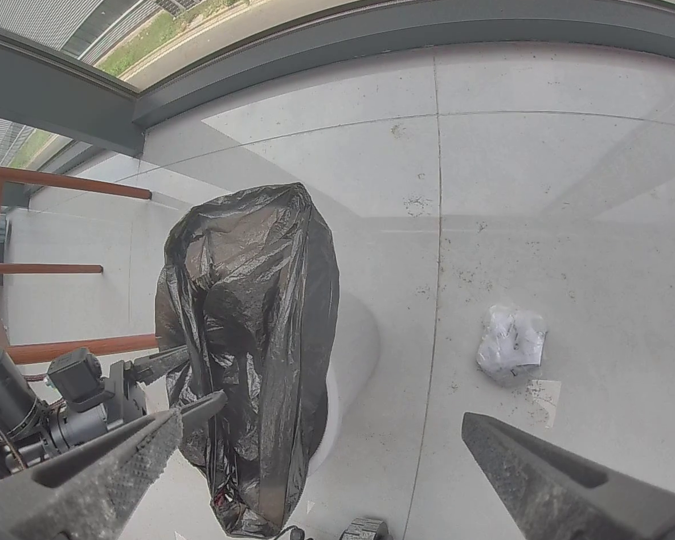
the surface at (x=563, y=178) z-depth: 0.362 meters
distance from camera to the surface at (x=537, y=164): 0.376 meters
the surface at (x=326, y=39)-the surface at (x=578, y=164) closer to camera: the surface at (x=578, y=164)
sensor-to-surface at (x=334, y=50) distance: 0.463 meters
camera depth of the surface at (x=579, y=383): 0.344 meters
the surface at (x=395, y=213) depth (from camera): 0.456 meters
